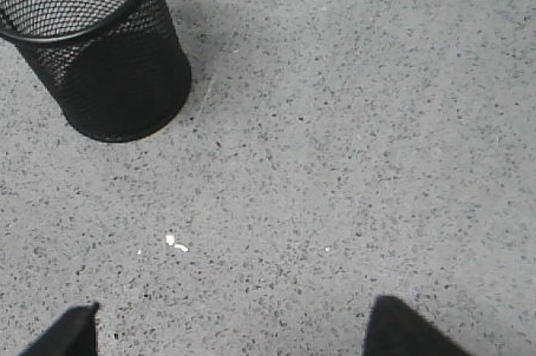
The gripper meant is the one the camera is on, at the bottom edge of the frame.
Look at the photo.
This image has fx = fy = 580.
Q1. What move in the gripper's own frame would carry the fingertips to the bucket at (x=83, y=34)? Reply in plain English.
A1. The displacement from the fingertips to the bucket at (x=83, y=34) in the end-effector frame is 6.4 cm left, 4.4 cm up and 16.3 cm forward.

